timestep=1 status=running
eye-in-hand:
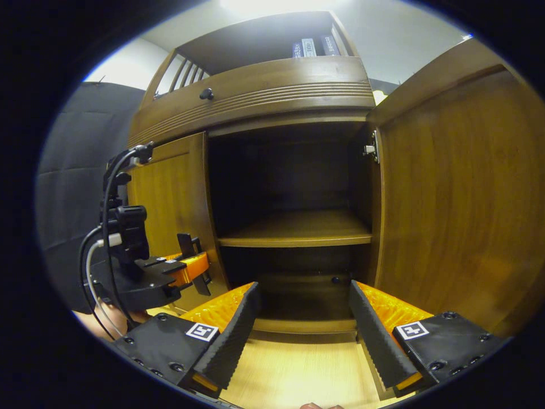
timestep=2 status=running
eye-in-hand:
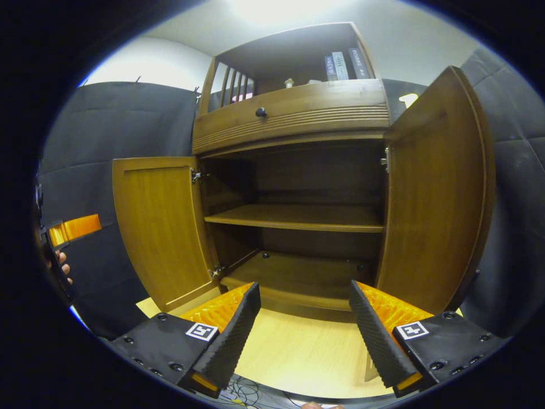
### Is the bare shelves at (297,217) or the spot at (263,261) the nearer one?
the bare shelves at (297,217)

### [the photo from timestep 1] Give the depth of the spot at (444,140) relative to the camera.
0.087 m

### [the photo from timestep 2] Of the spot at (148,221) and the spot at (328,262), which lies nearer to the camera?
the spot at (148,221)

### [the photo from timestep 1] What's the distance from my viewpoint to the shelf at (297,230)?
0.365 m

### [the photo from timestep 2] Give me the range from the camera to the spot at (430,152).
0.126 m

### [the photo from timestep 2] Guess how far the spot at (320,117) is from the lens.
0.341 m

